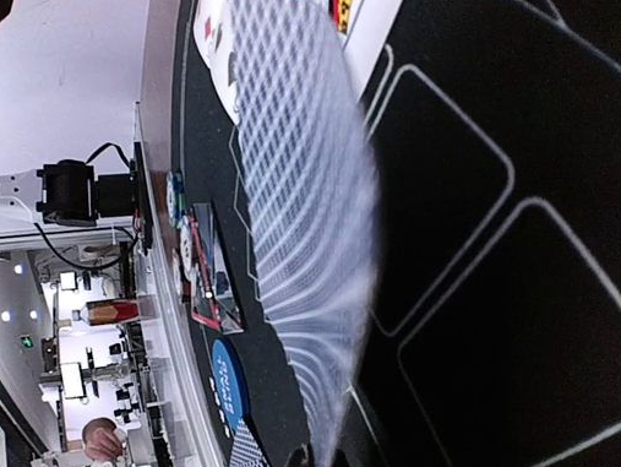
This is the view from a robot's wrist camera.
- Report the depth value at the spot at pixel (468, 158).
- 6.0 cm
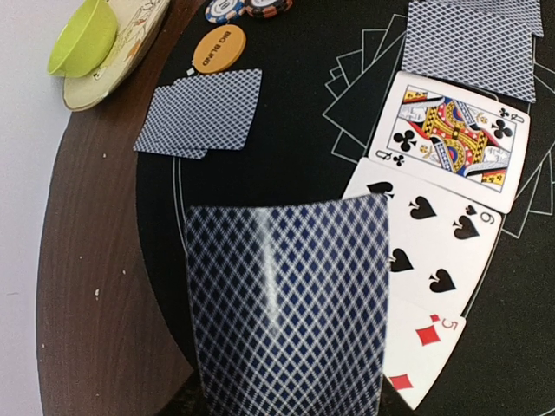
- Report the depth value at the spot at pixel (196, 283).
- 6.7 cm
